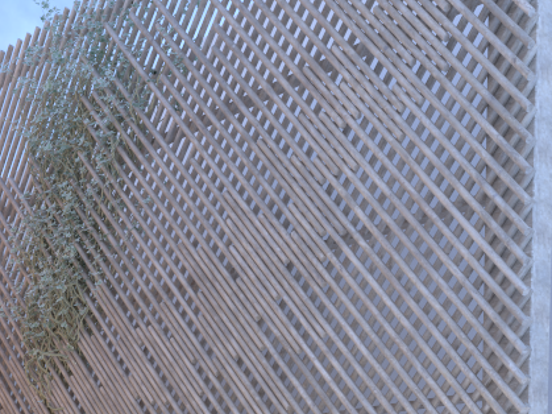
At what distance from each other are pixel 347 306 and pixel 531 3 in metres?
1.37

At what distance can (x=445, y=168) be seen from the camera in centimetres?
499

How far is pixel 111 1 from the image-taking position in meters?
7.15

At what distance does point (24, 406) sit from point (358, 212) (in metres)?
3.11

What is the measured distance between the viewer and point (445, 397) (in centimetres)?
472

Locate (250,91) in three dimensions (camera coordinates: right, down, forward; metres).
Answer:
(-0.11, -0.49, 6.07)

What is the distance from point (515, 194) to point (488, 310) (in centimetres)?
43

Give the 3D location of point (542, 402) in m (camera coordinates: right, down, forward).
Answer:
(1.07, 0.70, 4.54)

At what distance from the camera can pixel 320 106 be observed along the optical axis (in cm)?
577

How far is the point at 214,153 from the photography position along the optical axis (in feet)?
20.8

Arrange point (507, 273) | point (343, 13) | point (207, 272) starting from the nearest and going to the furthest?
1. point (507, 273)
2. point (343, 13)
3. point (207, 272)

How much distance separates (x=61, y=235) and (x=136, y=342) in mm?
1044

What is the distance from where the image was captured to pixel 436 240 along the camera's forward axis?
16.5ft

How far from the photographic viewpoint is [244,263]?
19.4 ft

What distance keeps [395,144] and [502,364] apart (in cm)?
110

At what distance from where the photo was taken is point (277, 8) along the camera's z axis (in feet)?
20.1

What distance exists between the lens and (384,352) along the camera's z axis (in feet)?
16.5

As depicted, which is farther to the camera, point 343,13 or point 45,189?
point 45,189

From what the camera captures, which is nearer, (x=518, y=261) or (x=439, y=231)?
(x=518, y=261)

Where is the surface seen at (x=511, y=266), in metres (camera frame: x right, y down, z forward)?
(0.94, 0.20, 4.71)

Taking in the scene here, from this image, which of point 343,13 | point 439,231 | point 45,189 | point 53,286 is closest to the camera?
point 439,231

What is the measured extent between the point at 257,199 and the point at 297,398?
97 centimetres
